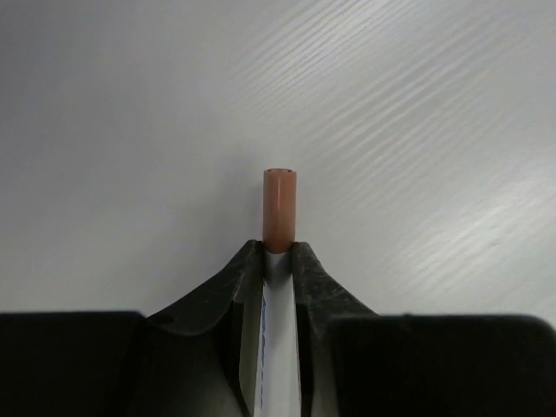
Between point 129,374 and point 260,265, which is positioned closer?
point 129,374

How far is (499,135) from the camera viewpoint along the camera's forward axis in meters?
0.151

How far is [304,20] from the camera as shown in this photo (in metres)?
0.144

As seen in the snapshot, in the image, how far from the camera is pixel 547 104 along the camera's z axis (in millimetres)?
149

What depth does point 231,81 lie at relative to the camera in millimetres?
149

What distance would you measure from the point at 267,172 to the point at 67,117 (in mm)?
87

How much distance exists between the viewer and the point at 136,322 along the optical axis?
38 millimetres

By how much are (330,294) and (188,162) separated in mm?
91

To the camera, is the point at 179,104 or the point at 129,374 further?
the point at 179,104

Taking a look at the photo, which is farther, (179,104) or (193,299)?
(179,104)

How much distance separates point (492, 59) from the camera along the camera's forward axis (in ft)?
0.478

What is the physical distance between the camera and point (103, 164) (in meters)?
0.156

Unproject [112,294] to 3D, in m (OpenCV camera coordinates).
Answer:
(-0.073, 0.038, 0.167)

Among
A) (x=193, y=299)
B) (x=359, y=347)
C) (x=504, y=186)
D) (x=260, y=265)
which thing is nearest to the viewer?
(x=359, y=347)

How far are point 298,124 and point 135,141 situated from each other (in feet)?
0.217

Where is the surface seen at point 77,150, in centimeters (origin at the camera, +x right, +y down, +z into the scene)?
(-8.1, -2.3, 15.5)

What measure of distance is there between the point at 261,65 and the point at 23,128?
99 millimetres

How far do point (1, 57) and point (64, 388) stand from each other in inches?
6.49

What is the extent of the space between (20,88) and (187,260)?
0.094 metres

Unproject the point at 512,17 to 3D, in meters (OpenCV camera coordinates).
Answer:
(0.092, -0.075, 0.143)

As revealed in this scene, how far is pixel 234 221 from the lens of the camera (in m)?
0.160

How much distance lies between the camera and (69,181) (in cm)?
15.8

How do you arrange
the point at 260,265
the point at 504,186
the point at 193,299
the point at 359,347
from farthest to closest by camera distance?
the point at 504,186
the point at 260,265
the point at 193,299
the point at 359,347
